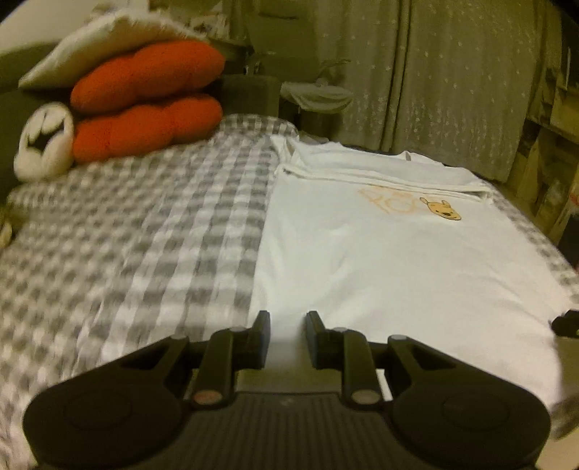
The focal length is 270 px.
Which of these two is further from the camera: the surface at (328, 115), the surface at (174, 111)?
surface at (328, 115)
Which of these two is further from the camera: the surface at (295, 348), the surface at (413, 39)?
surface at (413, 39)
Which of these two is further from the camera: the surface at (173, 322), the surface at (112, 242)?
surface at (112, 242)
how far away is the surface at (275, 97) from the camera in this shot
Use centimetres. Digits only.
69.1
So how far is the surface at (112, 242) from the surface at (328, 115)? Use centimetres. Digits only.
180.4
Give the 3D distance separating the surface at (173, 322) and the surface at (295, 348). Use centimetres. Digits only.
7.8
